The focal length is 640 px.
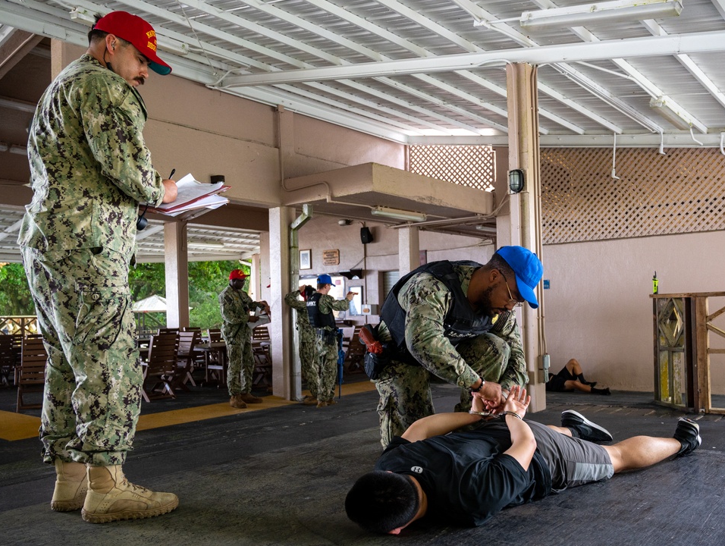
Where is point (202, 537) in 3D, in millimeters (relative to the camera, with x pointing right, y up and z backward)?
(-700, -1159, -2823)

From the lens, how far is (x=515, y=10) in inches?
228

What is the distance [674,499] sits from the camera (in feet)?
10.7

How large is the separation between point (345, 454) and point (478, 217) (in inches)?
232

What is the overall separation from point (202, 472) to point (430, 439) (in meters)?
1.87

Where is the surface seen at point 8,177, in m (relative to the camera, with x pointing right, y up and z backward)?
(-5.46, 1.48, -9.95)

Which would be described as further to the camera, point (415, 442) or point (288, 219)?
point (288, 219)

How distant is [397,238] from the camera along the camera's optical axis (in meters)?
12.9

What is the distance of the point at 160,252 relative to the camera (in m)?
20.3

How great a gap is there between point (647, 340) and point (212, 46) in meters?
6.90

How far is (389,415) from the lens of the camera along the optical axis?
3714mm

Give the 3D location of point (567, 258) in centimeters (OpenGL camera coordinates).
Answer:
(310, 21, -974)

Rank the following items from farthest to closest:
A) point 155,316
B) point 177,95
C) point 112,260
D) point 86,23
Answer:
point 155,316 → point 177,95 → point 86,23 → point 112,260

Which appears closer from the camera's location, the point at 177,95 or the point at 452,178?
the point at 177,95

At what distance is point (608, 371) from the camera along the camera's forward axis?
939cm

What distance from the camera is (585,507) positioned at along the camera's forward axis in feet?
10.3

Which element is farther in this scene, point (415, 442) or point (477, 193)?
point (477, 193)

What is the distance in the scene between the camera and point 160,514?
3.08m

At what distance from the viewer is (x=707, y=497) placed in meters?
3.29

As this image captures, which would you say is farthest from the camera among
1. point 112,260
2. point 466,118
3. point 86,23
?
point 466,118

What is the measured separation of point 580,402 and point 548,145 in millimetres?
3881

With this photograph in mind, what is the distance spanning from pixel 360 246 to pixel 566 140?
5.29 metres

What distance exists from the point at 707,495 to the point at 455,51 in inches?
199
